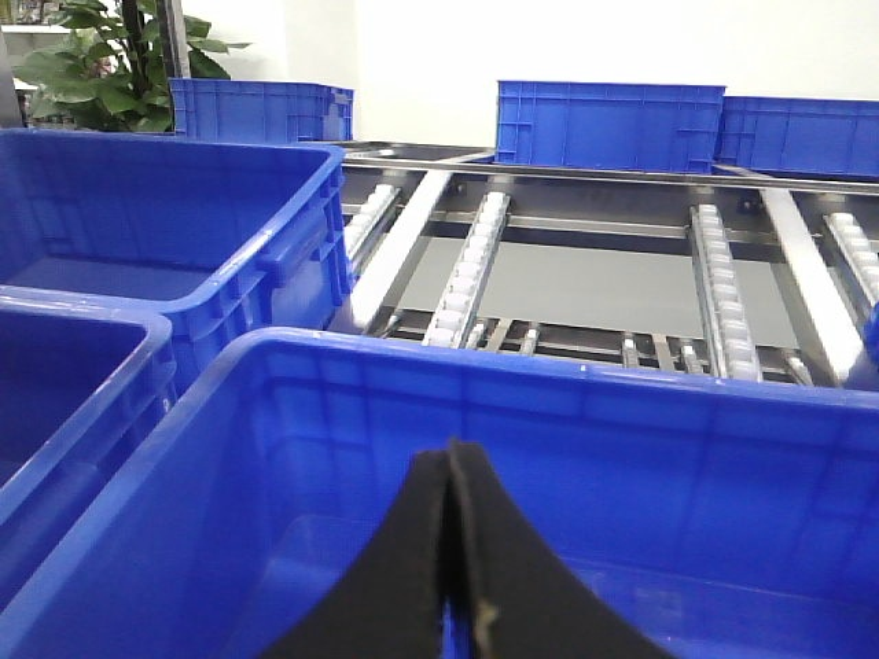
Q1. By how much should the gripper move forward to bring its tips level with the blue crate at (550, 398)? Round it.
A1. Roughly 10 inches ahead of the tips.

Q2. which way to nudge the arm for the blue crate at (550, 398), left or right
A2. The answer is right.

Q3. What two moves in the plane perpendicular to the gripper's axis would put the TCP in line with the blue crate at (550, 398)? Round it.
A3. You'd move 2 inches right and 4 inches down.

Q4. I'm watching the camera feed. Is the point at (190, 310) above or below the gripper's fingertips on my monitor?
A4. In the image, the point at (190, 310) is above the gripper's fingertips.

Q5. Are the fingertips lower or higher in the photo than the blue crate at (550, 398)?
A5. In the photo, the fingertips appear lower than the blue crate at (550, 398).

